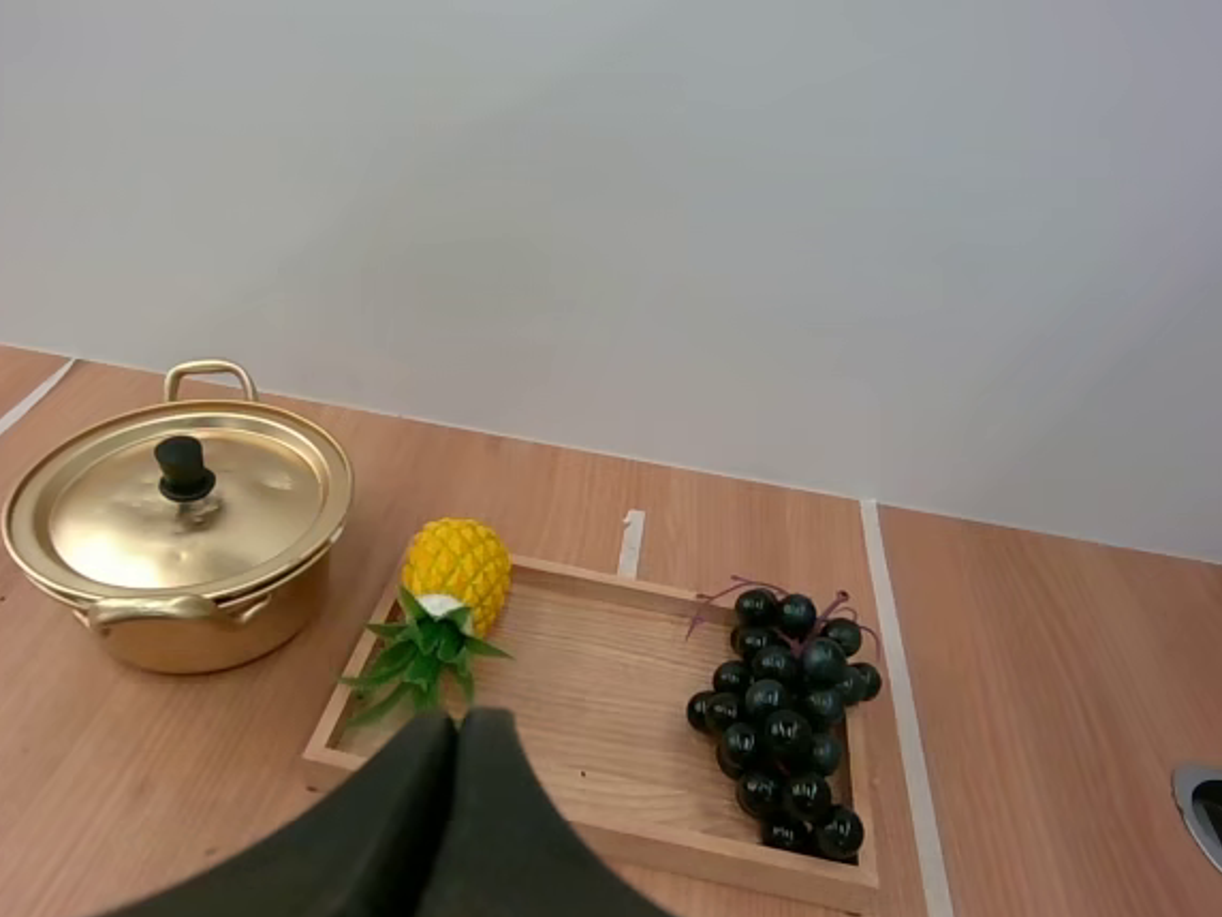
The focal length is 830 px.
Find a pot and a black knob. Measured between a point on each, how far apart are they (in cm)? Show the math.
Pot: pixel (182, 522), depth: about 41.5 cm
Black knob: pixel (189, 479), depth: about 42.3 cm
Difference in the image plane: about 2.2 cm
Depth difference = 42.3 - 41.5 = 0.8 cm
Total distance = sqrt(difference in the image plane^2 + depth difference^2) = sqrt(2.2^2 + 0.8^2) = 2.3 cm
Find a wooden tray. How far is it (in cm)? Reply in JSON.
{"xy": [601, 674], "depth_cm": 45.1}
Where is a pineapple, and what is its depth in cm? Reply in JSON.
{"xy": [453, 582], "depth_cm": 42.0}
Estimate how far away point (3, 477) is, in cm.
54.1
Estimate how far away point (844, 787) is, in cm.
39.9
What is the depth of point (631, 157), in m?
0.479
